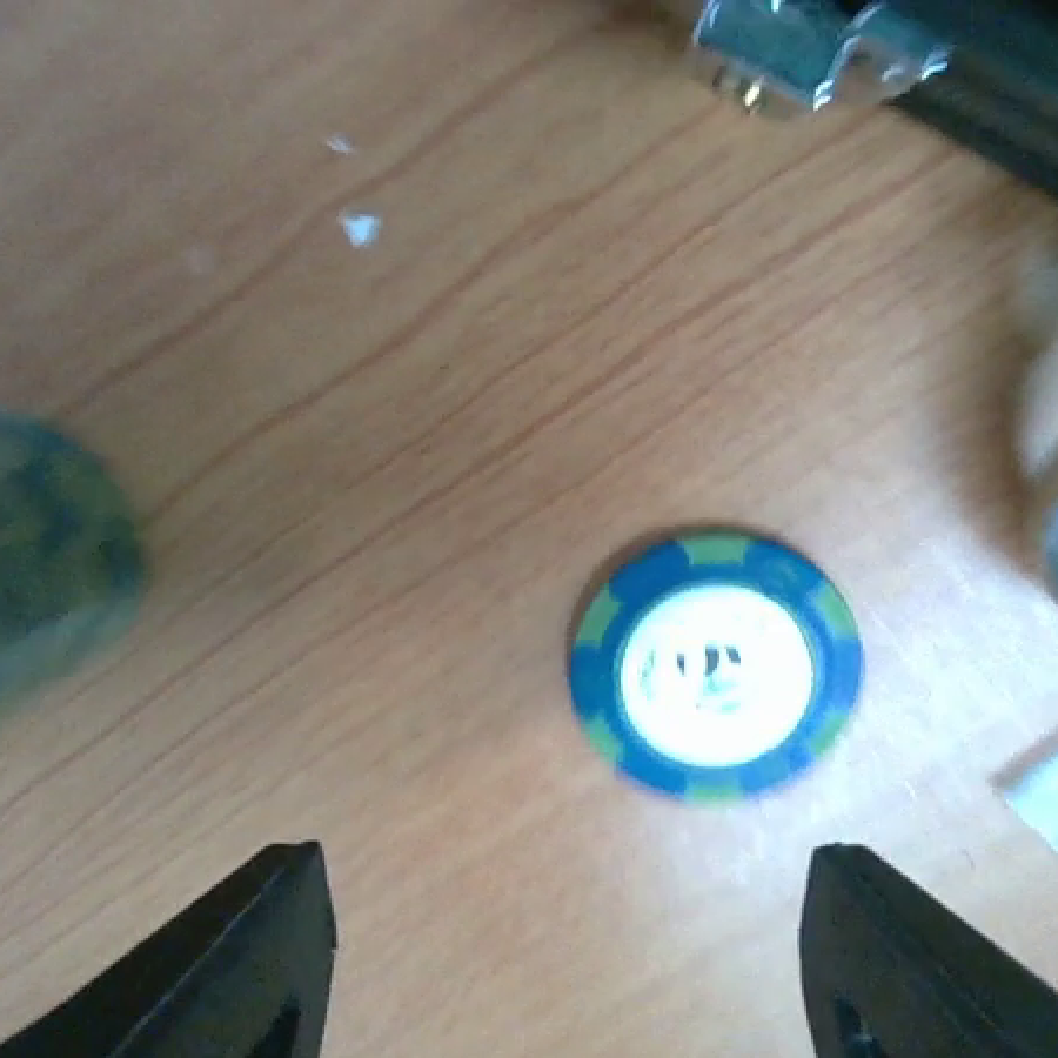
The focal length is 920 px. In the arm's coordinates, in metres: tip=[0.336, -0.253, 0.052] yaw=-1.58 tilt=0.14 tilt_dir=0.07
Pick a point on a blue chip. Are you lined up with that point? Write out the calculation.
Blue chip: pixel (715, 652)
Spot straight below the gripper: (572, 733)
Gap right in the image ≈ 0.020 m
Gap up in the image ≈ 0.014 m
Image right, in the arm's axes = (cos(yaw), sin(yaw)) = (cos(-1.58), sin(-1.58)) = (-0.009, -1.000)
Image up, in the arm's axes = (-sin(yaw), cos(yaw)) = (1.000, -0.009)
Move = gap right × image right + gap up × image up = 0.020 × (-0.009, -1.000) + 0.014 × (1.000, -0.009) = (0.014, -0.020) m
Goal = tip + move = (0.336, -0.253) + (0.014, -0.020) = (0.350, -0.273) m
Distance to move = √(0.014² + (-0.020)²) = 0.024 m
Lined up (within 0.02 m)? 0.024 ≥ 0.02, so no
